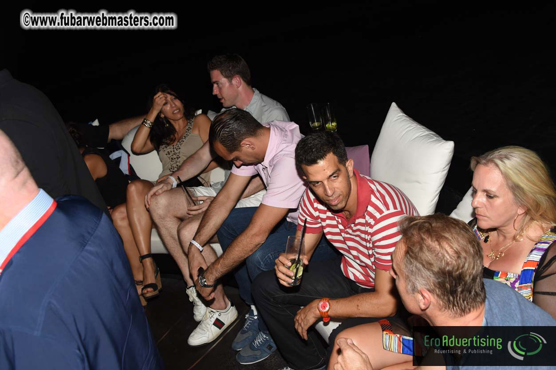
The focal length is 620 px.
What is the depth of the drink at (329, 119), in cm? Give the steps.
Edge pixels: (326, 103), (331, 132)
Physical size ≈ 15.2 cm
Size in the image = √((331 - 326)² + (132 - 103)²) = 29 px
Distance = focal length · physical size / size in the image = 620 · 15.2 / 29 = 325.0 cm
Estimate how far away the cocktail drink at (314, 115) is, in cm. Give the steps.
Edge pixels: (312, 103), (317, 130)
Physical size ≈ 14.7 cm
Size in the image = √((317 - 312)² + (130 - 103)²) = 27 px
Distance = focal length · physical size / size in the image = 620 · 14.7 / 27 = 337.6 cm
